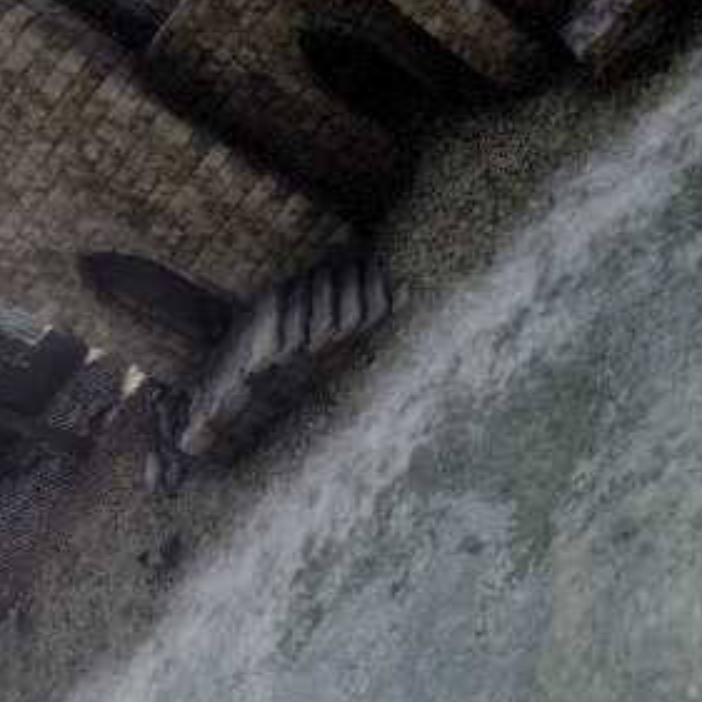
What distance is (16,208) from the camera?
18.1 metres

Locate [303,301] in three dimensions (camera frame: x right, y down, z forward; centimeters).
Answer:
(-99, -123, 1844)

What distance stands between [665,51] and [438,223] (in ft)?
19.8

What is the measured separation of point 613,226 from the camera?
1324 centimetres

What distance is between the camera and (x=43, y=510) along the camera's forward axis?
26.6 metres

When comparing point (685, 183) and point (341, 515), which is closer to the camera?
point (685, 183)

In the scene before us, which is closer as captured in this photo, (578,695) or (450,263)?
(578,695)

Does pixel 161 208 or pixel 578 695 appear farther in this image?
pixel 161 208

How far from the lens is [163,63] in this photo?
56.4 feet

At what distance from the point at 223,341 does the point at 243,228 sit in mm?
3282

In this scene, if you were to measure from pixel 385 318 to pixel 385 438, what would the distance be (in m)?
2.64

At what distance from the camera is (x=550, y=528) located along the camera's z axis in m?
11.9

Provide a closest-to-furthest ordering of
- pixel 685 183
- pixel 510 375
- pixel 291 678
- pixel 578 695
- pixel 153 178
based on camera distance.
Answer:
pixel 578 695 < pixel 685 183 < pixel 510 375 < pixel 291 678 < pixel 153 178

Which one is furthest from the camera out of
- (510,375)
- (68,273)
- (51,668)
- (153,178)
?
(51,668)

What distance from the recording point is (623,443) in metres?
11.4

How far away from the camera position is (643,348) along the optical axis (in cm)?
1182

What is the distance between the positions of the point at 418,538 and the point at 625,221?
6338 mm

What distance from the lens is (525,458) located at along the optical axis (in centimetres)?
1294

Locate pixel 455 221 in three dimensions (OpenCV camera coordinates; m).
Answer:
(2.24, -2.79, 16.75)

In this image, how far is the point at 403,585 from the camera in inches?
553

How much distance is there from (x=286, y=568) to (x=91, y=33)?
11.7 m

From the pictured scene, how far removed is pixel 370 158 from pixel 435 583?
9639mm

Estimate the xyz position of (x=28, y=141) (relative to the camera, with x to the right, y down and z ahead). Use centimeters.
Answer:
(-658, -445, 1713)
